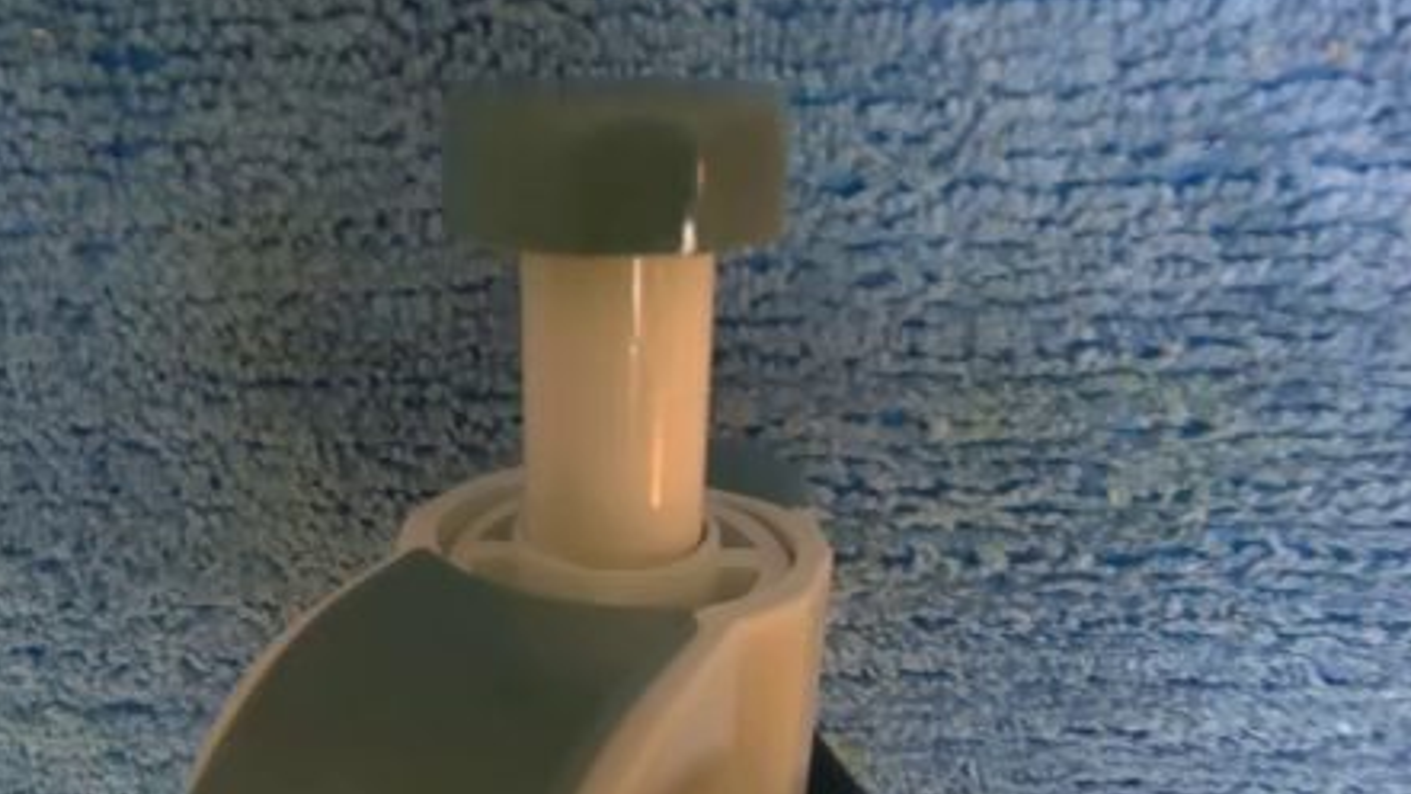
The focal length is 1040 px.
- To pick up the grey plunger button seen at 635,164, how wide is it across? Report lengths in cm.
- about 1.0 centimeters
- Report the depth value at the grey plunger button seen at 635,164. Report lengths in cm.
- about 6.3 centimeters
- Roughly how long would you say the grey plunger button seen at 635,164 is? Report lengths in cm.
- about 2.2 centimeters
